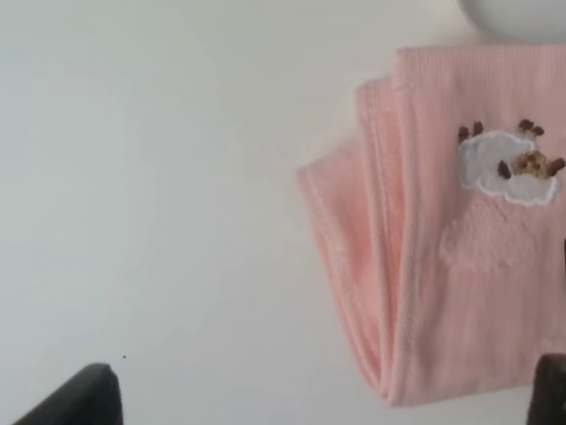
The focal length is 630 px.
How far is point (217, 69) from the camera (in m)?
0.28
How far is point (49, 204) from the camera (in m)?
0.29
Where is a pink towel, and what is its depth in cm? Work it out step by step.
Position in the image: (487, 154)
Edges: (461, 48), (468, 393)
Apparent size = sqrt((468 - 461)**2 + (393 - 48)**2) = 345 px
Actual size ~ 14.3 cm
Distance from the camera = focal length * actual size / apparent size = 630 * 14.3 / 345 = 26.1 cm
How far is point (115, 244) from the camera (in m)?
0.29
